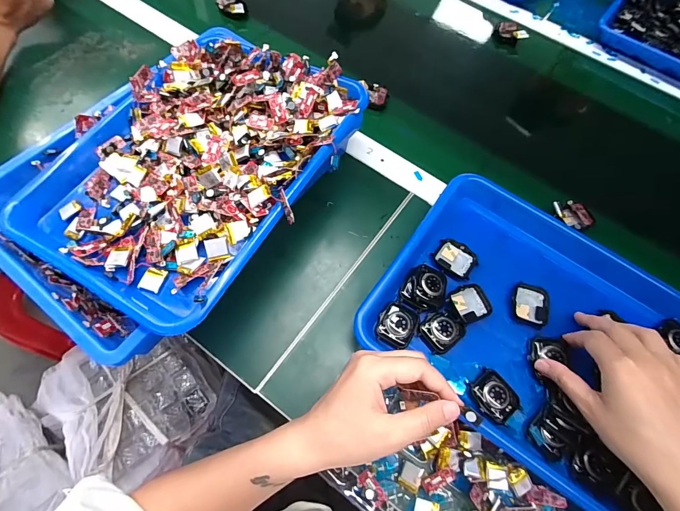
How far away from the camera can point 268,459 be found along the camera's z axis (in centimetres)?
27.0

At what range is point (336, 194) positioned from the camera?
1.452 feet

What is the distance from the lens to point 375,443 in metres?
0.244

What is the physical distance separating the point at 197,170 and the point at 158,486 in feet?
0.936

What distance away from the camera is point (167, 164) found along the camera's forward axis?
1.180ft

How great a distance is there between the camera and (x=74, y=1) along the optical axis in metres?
0.577

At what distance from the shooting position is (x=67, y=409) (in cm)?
78.0

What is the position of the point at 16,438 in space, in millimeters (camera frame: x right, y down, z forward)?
(-713, 403, 772)

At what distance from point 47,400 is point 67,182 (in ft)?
2.342

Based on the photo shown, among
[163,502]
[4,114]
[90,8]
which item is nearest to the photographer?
[163,502]

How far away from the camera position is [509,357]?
353mm

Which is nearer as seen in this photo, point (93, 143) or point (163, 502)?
point (163, 502)

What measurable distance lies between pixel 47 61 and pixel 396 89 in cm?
119.8

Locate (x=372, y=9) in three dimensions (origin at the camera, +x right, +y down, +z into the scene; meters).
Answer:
(0.122, -0.910, 1.295)

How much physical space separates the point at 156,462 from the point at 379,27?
153.7 centimetres

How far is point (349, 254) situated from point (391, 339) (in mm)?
111

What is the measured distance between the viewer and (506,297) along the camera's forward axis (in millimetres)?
377

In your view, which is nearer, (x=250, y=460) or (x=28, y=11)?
(x=250, y=460)

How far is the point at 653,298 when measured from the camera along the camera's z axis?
0.372 metres

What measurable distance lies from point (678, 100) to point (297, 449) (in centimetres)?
73.2

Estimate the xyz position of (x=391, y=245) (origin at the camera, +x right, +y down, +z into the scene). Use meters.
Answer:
(0.061, -0.012, 0.416)

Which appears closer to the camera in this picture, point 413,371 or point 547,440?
point 413,371

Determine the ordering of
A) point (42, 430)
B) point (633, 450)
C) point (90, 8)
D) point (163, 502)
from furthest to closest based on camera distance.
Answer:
1. point (42, 430)
2. point (90, 8)
3. point (163, 502)
4. point (633, 450)
